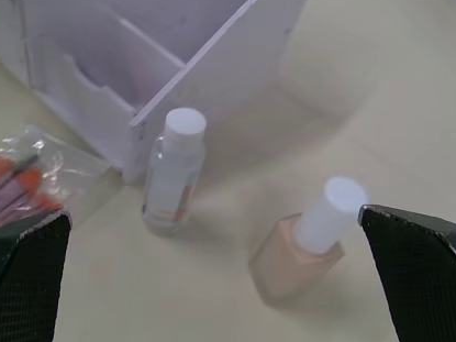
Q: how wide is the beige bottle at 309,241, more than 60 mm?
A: No.
